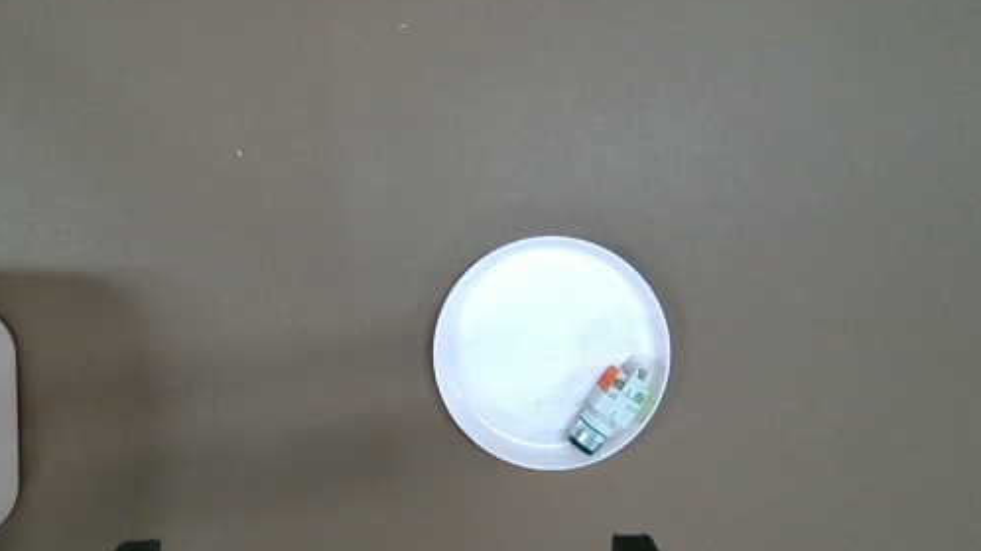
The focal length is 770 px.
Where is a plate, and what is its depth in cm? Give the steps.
Position in the image: (548, 309)
Edge pixels: (434, 353), (668, 353)
Size in the image = 668 - 434 = 234 px
True size: about 18.4 cm
Depth = focal length * true size / size in the image = 770 * 18.4 / 234 = 60.5 cm
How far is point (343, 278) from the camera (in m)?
0.622
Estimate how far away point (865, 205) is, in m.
0.592
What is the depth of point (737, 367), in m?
0.604
